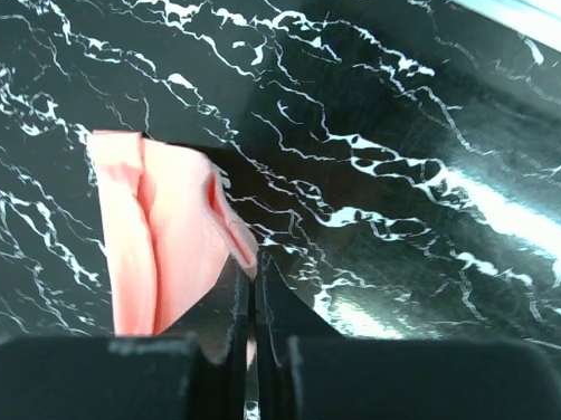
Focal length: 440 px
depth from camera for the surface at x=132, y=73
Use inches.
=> 15.9
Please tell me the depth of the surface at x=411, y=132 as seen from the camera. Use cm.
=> 33.5
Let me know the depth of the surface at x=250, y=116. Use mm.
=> 374
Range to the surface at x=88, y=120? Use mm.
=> 430
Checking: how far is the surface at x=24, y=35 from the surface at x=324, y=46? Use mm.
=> 321
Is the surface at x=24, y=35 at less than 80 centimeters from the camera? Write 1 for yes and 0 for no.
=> 1
